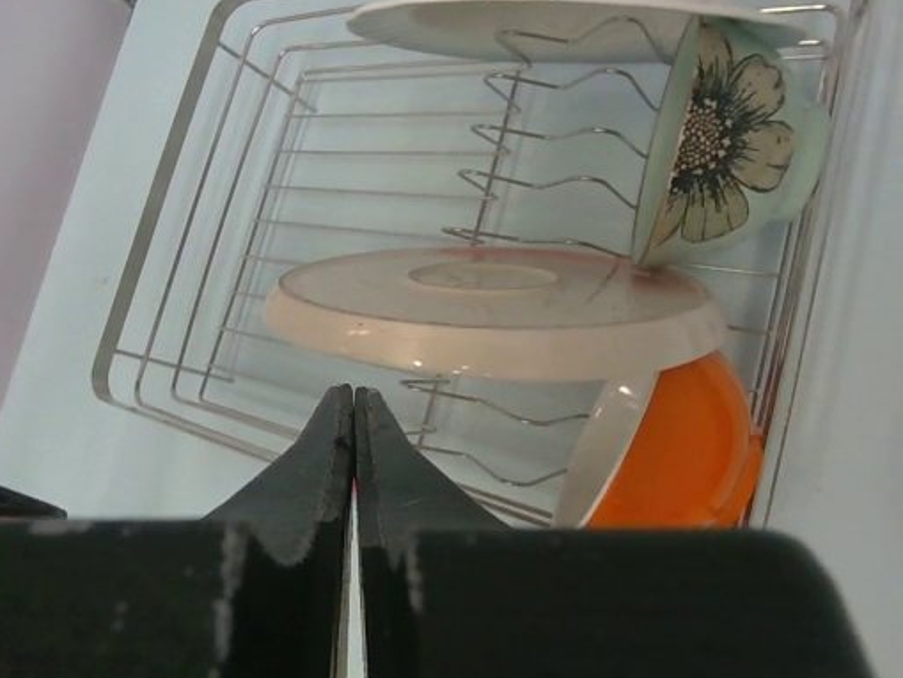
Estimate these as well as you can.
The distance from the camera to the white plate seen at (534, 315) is 0.248 m.
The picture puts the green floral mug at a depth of 0.265 m.
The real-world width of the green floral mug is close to 0.068 m.
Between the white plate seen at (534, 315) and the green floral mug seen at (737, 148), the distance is 0.107 m.
